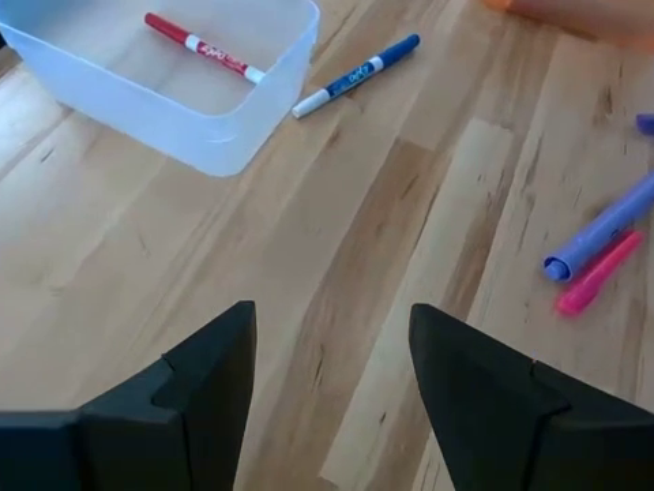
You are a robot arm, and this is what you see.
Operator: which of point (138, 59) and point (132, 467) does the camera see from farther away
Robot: point (138, 59)
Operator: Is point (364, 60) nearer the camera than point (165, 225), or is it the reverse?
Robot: point (165, 225)
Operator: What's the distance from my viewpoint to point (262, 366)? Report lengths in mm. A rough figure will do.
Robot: 242
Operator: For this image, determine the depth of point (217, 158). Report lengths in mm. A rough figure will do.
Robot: 278
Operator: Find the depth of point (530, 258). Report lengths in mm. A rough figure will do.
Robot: 293
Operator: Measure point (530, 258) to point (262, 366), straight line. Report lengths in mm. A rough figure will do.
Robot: 185
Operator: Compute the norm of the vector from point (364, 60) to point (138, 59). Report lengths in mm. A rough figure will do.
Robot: 185
